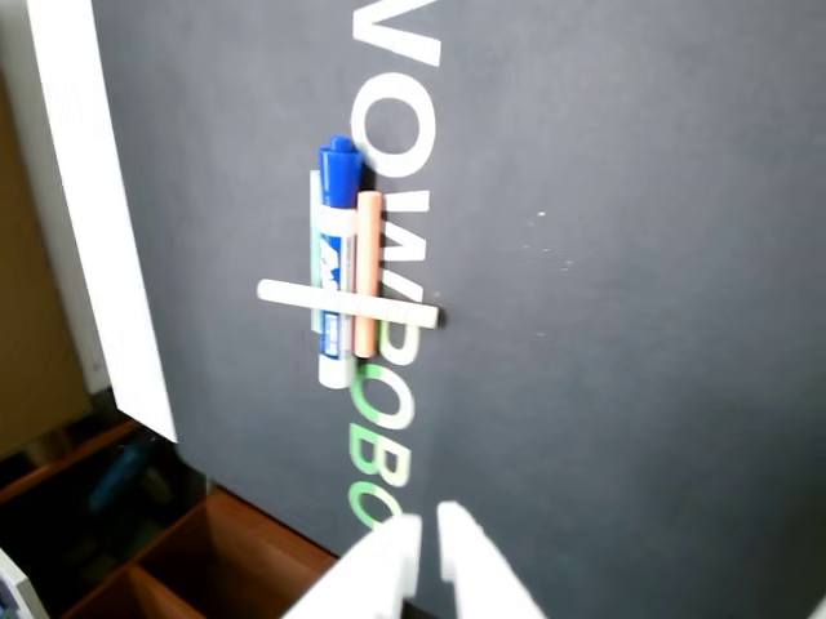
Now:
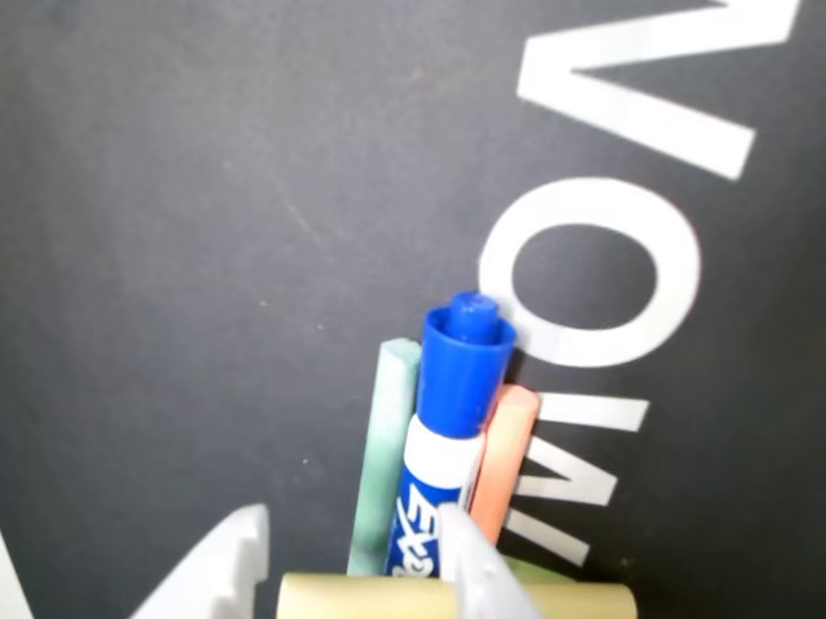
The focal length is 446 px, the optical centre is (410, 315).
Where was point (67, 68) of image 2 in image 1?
[188, 46]
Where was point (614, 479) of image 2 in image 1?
[424, 241]
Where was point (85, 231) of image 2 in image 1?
[196, 128]
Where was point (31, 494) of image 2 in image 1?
[172, 293]
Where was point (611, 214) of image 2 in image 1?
[396, 91]
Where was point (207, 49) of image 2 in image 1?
[240, 31]
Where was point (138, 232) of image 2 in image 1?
[217, 125]
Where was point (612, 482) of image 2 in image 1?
[424, 244]
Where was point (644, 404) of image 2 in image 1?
[427, 192]
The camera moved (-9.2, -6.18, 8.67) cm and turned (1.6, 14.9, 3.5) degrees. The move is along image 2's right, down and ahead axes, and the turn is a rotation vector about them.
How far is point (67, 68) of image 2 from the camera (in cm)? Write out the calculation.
Same point in image 1: (188, 46)
Lens distortion: small
Without the rotation = (188, 46) rotated by (-1.6, -14.9, -3.5) degrees = (3, 33)
Disparity in x = 3 - 67 = -64 px
Pixels from centre = 3 - 410 = -407 px
Depth = (focal length * move right - pixels from centre * move ahead) / disparity = (446 * (-9.2) - (-407) * 8.67) / (-64) = (-4103.2 - (-3528.69)) / (-64) = -574.51 / (-64) = 9.0 cm
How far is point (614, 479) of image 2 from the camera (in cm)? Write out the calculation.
Same point in image 1: (424, 241)
Lens distortion: small
Without the rotation = (424, 241) rotated by (-1.6, -14.9, -3.5) degrees = (302, 255)
Disparity in x = 302 - 614 = -312 px
Pixels from centre = 302 - 410 = -108 px
Depth = (focal length * move right - pixels from centre * move ahead) / disparity = (446 * (-9.2) - (-108) * 8.67) / (-312) = (-4103.2 - (-936.36)) / (-312) = -3166.84 / (-312) = 10.2 cm
